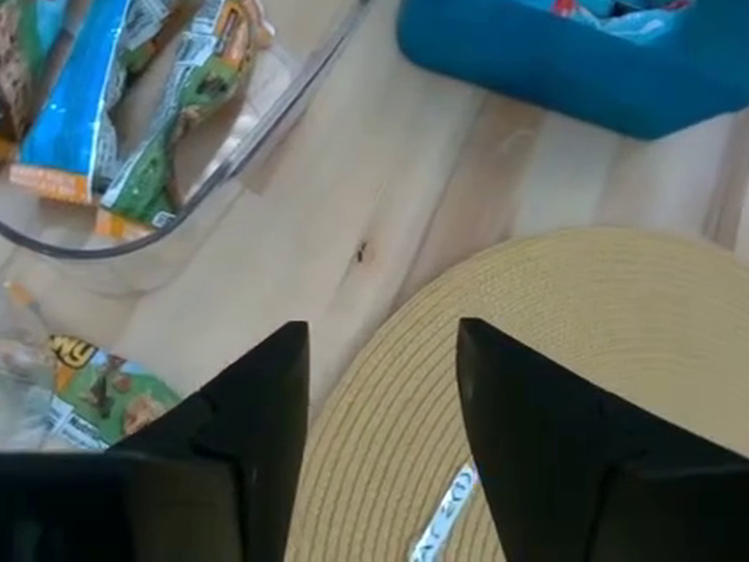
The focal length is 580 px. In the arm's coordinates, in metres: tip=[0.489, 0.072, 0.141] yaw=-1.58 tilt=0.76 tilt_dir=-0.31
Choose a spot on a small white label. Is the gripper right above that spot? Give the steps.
Small white label: pixel (443, 520)
Where the gripper would land: (270, 414)
Offset right in the image ~ 0.074 m
Offset up in the image ~ -0.041 m
Image right, in the arm's axes = (cos(yaw), sin(yaw)) = (cos(-1.58), sin(-1.58)) = (-0.009, -1.000)
Image up, in the arm's axes = (-sin(yaw), cos(yaw)) = (1.000, -0.009)
Move = offset right * image right + offset up * image up = 0.074 * (-0.009, -1.000) + (-0.041) * (1.000, -0.009) = (-0.042, -0.074) m
Goal = tip + move = (0.489, 0.072) + (-0.042, -0.074) = (0.447, -0.002) m
Distance to move = sqrt((-0.042)**2 + (-0.074)**2) = 0.085 m
Lined up (within 0.02 m)? 0.085 >= 0.02, so no
